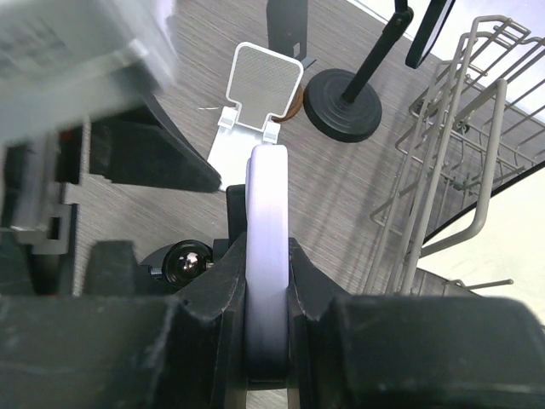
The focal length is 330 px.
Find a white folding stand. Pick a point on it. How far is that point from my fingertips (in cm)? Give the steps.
Where the fingertips would meet: pixel (267, 244), depth ≈ 14.9 cm
White folding stand: pixel (266, 77), depth ≈ 31.6 cm
Forward = object depth - fingertip depth = 31.6 - 14.9 = 16.7 cm
Right of the fingertips ≈ -0.4 cm
Down from the fingertips ≈ -13.9 cm
Total distance = sqrt(forward^2 + right^2 + down^2) = sqrt(16.7^2 + (-0.4)^2 + (-13.9)^2) = 21.7 cm
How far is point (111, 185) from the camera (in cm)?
34.1
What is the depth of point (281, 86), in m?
0.32
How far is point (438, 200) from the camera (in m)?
0.44
